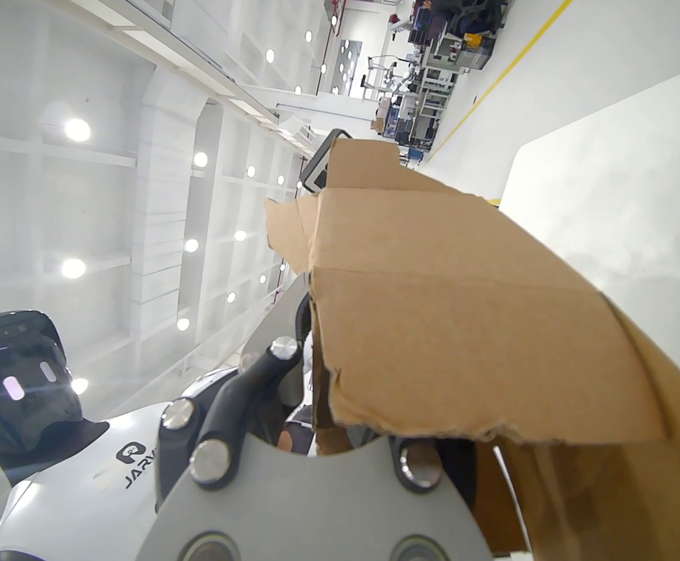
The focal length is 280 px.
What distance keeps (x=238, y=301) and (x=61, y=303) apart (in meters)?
3.409

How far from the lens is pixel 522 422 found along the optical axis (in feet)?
0.166

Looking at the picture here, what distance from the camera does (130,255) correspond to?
3.948m

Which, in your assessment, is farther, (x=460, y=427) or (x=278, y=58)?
(x=278, y=58)

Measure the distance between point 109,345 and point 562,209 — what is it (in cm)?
521.0

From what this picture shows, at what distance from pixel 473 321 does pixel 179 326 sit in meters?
5.821

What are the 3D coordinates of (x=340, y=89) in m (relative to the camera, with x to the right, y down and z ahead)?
(-0.002, -4.506, 6.115)

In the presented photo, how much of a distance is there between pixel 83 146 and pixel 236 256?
332.9 centimetres

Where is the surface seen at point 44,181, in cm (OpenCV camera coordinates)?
(-336.9, -112.0, 271.2)

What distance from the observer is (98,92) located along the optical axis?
2.899 m

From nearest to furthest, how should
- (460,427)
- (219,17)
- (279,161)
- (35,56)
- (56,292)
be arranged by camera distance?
1. (460,427)
2. (35,56)
3. (56,292)
4. (219,17)
5. (279,161)

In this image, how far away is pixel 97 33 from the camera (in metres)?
2.645

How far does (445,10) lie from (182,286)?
18.188 feet

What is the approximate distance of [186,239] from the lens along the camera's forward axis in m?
4.889

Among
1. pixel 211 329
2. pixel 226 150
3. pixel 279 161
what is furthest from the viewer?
pixel 279 161

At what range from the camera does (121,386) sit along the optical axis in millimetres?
4095

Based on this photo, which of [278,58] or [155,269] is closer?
[155,269]

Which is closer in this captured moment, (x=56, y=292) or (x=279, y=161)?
(x=56, y=292)

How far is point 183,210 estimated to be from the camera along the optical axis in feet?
14.282

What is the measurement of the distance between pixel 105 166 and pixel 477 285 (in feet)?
15.467

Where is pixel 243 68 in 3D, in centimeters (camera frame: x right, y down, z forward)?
(-171.2, -373.2, 443.7)

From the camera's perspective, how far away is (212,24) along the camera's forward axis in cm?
363.3

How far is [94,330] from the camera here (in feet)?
12.153
